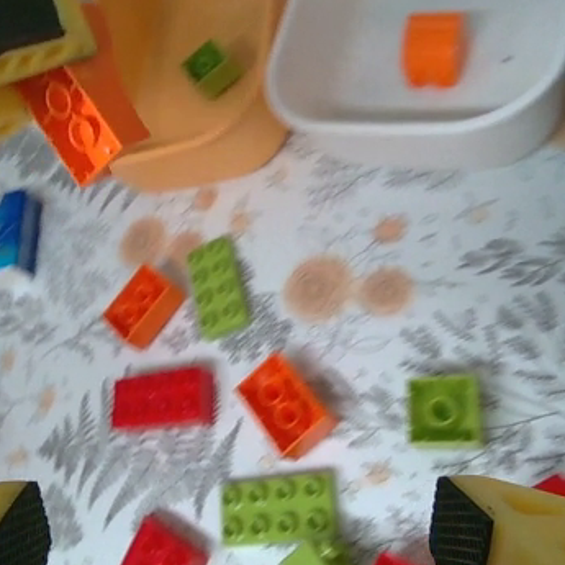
Q: For moving the green lego @ (x=277, y=510) to the smooth orange brick @ (x=287, y=408), state the direction in the image: up or down.
A: up
Q: After the gripper moves 50cm in its pointing direction, are the fingertips short of the point level with the smooth orange brick @ (x=287, y=408)? Reply YES or NO.
A: NO
Q: With the gripper fixed, is moving the smooth orange brick @ (x=287, y=408) to the right what it would take to align them? Reply YES or NO.
A: NO
Q: If we want the gripper closer to the green lego @ (x=277, y=510), do we nudge it right or left?
A: right
